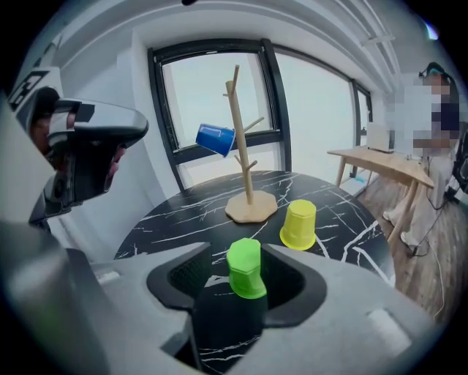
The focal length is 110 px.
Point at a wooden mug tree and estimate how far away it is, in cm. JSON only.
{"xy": [244, 146], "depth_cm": 26.0}
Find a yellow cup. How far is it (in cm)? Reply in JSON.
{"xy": [299, 224], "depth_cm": 16.3}
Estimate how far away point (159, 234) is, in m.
0.287
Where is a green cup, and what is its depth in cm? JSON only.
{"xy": [246, 266], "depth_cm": 10.8}
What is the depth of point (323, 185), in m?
0.350
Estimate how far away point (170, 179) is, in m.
0.632
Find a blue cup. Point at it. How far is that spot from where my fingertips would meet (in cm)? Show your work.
Where the fingertips would meet: pixel (228, 240), depth ≈ 10.7 cm
Blue cup: pixel (215, 138), depth ≈ 22.1 cm
Forward = object depth − fingertip depth = 22.1 − 10.7 = 11.4 cm
Right of the fingertips ≈ -3.5 cm
Down from the fingertips ≈ -15.9 cm
Total distance = √(forward² + right² + down²) = √(11.4² + (-3.5)² + (-15.9)²) = 19.9 cm
